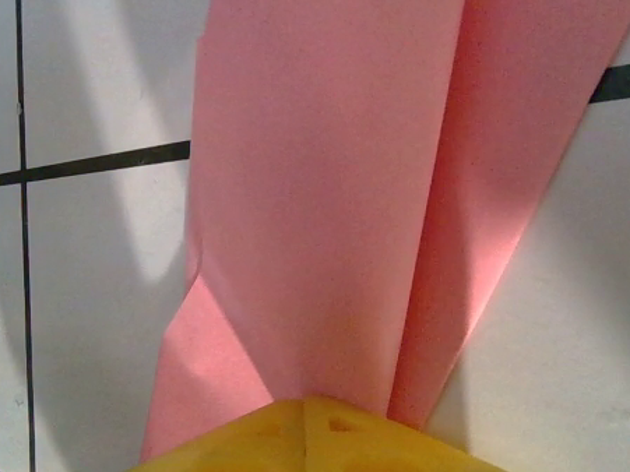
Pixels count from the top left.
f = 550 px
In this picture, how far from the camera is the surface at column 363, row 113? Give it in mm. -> 83 millimetres or so.
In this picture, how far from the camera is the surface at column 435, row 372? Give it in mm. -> 81 millimetres or so.
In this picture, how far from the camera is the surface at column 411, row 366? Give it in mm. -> 83 millimetres or so.
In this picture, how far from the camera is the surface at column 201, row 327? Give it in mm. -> 110 millimetres or so.
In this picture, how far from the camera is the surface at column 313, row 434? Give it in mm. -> 77 millimetres or so.
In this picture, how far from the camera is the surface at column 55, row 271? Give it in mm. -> 153 millimetres or so.
